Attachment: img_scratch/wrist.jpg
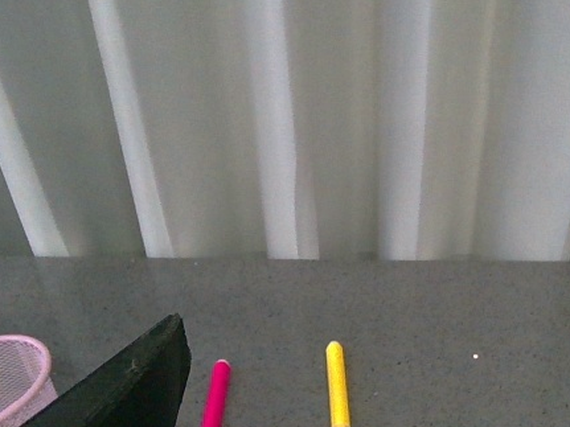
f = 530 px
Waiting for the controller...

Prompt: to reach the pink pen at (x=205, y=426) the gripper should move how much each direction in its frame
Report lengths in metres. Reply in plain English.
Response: For the tool tip to get to the pink pen at (x=205, y=426), move it 0.126 m to the left, 0.285 m down and 0.201 m forward.

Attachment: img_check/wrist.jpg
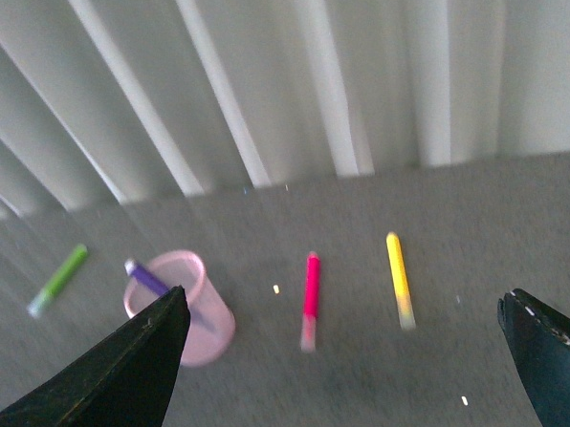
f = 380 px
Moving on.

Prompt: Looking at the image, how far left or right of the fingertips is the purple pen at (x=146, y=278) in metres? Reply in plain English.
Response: The left-right offset of the purple pen at (x=146, y=278) with respect to the end effector is 0.175 m to the left.

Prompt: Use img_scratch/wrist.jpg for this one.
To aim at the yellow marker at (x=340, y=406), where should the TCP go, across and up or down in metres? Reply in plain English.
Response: Lining up the fingers on the yellow marker at (x=340, y=406) means moving them 0.019 m to the left and 0.284 m down.

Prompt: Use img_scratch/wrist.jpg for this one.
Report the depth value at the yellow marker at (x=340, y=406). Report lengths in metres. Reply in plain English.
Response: The estimated depth of the yellow marker at (x=340, y=406) from the camera is 0.434 m.

